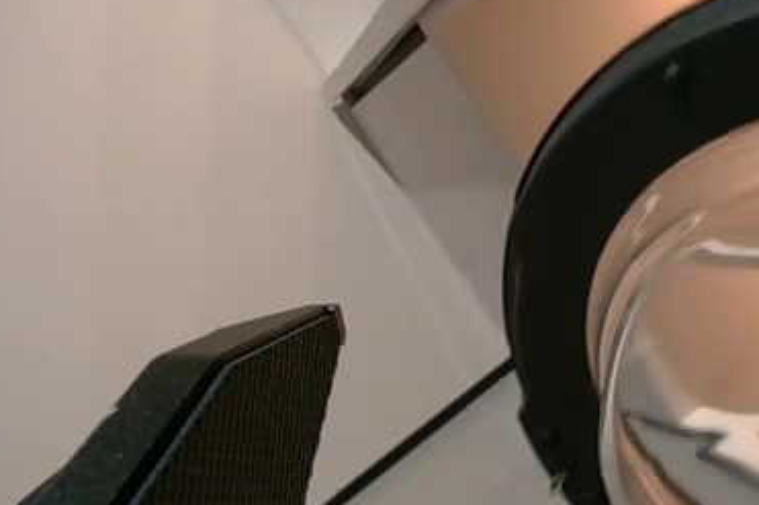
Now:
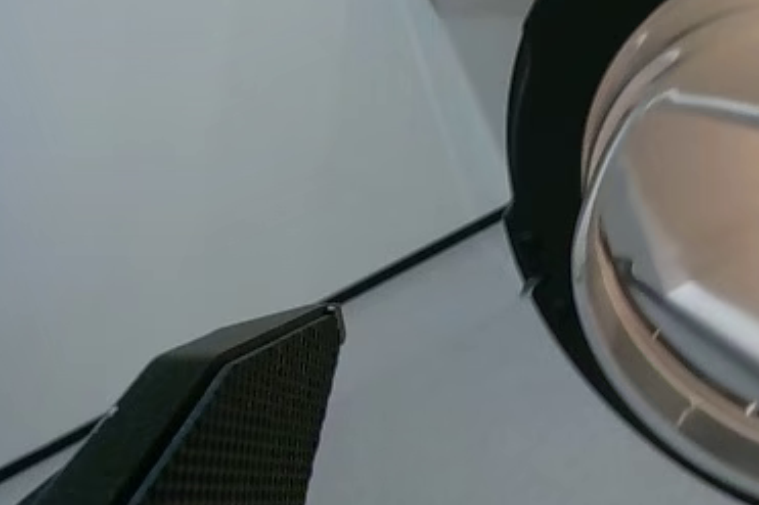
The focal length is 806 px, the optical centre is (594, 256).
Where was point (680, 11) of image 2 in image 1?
[661, 198]
